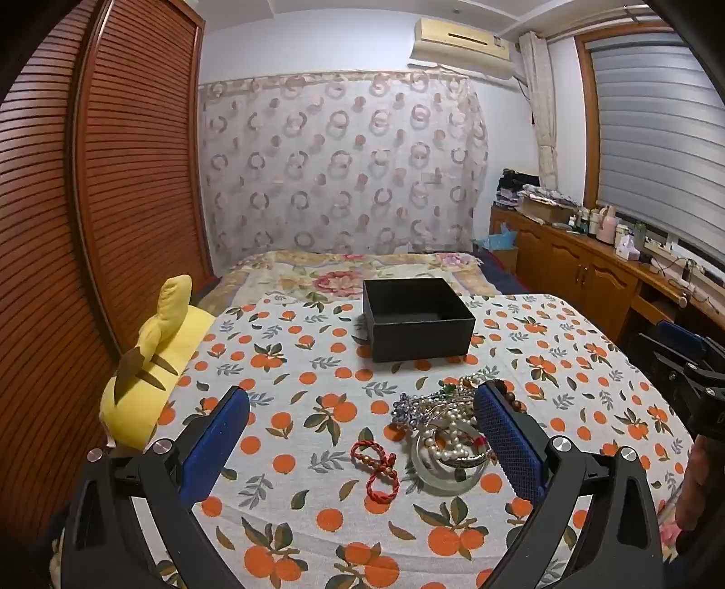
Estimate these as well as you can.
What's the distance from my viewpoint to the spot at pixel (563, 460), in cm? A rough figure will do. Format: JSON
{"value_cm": 5}
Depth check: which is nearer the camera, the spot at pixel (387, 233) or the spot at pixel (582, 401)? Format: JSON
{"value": "spot at pixel (582, 401)"}
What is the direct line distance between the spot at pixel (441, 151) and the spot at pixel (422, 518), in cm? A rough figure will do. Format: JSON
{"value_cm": 231}
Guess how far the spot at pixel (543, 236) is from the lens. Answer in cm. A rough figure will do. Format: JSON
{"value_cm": 156}
